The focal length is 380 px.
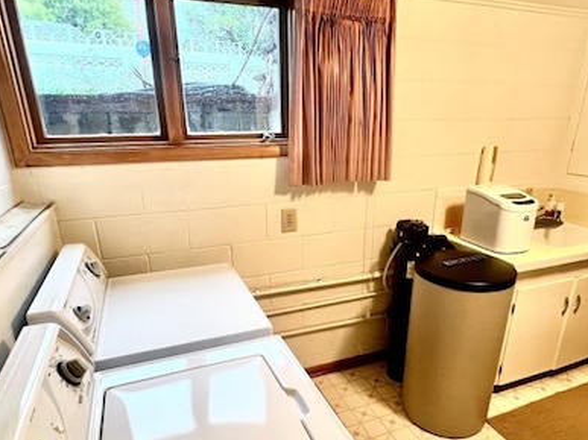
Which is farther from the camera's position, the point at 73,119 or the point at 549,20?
the point at 549,20

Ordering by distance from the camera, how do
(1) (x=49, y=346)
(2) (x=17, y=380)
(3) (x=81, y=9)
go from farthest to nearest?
(3) (x=81, y=9) → (1) (x=49, y=346) → (2) (x=17, y=380)

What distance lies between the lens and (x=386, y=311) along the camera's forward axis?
2376mm

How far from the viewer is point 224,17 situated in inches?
72.7

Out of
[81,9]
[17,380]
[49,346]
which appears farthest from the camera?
[81,9]

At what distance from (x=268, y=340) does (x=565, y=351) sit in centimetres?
195

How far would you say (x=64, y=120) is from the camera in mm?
1707

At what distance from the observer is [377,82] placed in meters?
1.96

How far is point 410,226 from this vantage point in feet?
6.90

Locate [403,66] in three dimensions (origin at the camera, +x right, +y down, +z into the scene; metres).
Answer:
(0.57, -0.78, 2.06)

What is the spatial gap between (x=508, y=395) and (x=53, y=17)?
112 inches

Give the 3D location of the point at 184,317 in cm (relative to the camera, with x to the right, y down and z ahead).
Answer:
(-39, 36, 135)

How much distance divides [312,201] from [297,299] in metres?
0.56

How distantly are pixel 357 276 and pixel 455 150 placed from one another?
93cm

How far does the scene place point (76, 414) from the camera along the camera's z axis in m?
0.82

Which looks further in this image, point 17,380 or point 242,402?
point 242,402

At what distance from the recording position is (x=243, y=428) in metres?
0.86

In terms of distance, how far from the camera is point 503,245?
1.92 m

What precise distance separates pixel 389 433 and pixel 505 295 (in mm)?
888

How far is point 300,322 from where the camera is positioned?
7.20 ft

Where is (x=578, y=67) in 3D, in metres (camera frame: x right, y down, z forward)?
(1.75, -0.92, 2.44)

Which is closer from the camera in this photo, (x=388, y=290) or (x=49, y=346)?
(x=49, y=346)

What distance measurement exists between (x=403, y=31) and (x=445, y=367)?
65.2 inches
